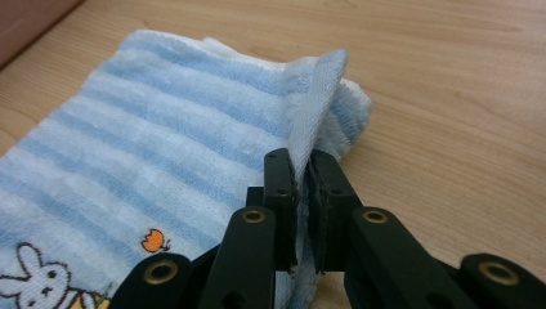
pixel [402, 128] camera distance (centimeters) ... 13.3
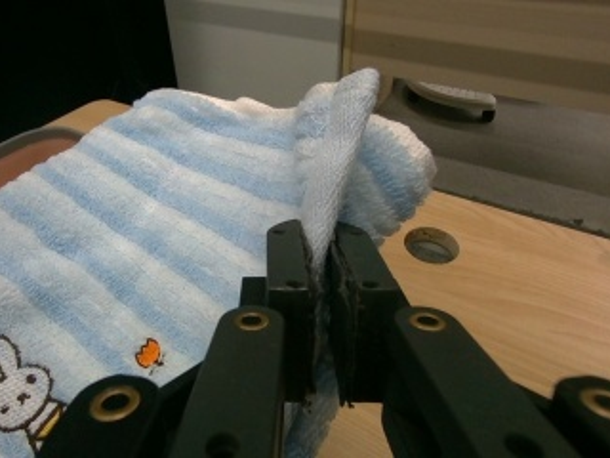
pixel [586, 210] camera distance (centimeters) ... 134.4
